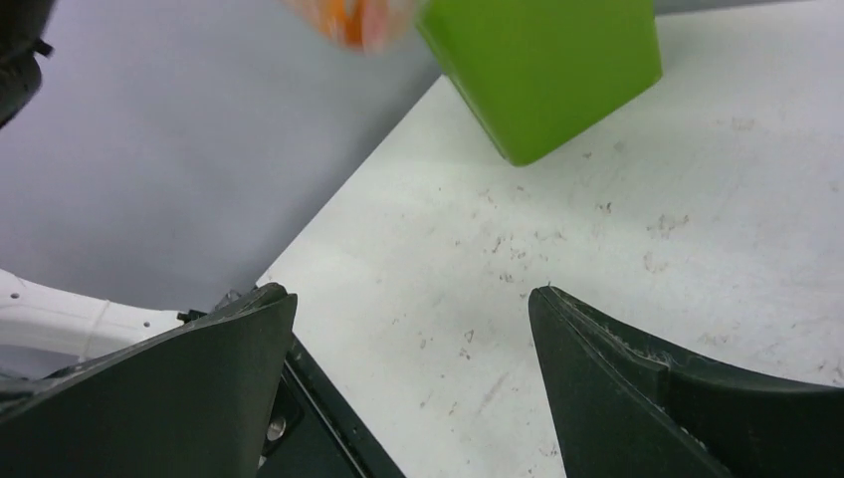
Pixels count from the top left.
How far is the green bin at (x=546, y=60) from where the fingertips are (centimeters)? Close to 43.9 centimeters.
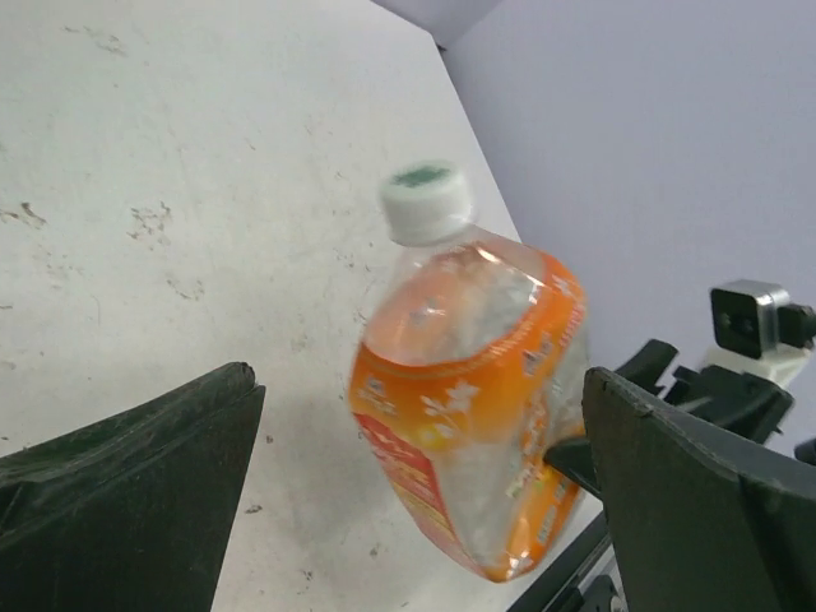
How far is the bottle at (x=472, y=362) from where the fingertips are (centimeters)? Close to 4.0 centimeters.
